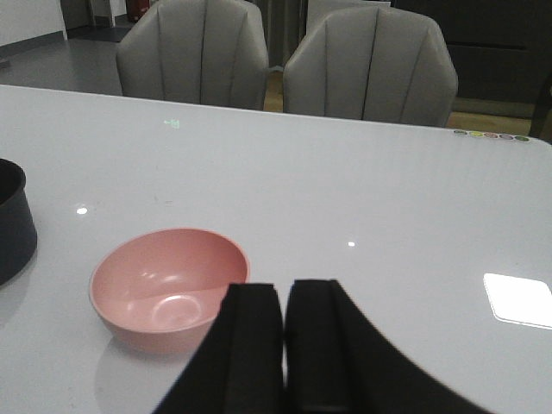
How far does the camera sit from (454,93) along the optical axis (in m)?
1.117

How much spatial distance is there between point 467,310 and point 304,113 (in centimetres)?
90.9

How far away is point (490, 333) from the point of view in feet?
1.311

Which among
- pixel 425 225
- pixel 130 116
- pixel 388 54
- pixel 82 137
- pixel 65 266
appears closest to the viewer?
pixel 65 266

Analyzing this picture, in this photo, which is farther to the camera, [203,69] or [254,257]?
[203,69]

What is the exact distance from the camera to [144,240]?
0.412m

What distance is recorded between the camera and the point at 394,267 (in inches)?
18.76

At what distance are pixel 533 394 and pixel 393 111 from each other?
3.290ft

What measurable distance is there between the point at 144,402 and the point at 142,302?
3.74 inches

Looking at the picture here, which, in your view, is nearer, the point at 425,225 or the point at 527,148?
the point at 425,225

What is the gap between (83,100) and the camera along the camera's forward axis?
0.922m

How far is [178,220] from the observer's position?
0.543 metres

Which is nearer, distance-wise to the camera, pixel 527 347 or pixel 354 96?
pixel 527 347

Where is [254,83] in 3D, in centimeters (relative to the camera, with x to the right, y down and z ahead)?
(-5.5, -33.6, 125.7)

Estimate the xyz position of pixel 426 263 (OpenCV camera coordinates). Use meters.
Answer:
(0.174, 0.075, 0.484)

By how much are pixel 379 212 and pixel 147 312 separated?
0.326m

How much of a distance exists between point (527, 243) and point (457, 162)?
0.219 m

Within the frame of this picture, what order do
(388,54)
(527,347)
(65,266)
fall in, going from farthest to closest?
(388,54)
(65,266)
(527,347)

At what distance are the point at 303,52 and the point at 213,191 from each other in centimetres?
74.0

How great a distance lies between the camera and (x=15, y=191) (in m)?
0.415

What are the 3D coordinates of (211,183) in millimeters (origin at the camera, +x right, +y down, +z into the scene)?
(-91, -20, 627)

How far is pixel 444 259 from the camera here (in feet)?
1.618

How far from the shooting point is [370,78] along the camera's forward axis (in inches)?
49.66
